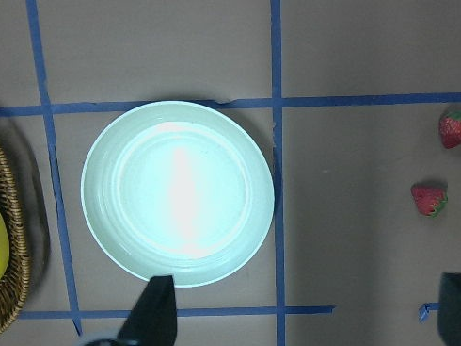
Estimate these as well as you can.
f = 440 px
What is the Euclidean distance from the gripper fingertips to the plate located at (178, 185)?
Around 32.7 centimetres
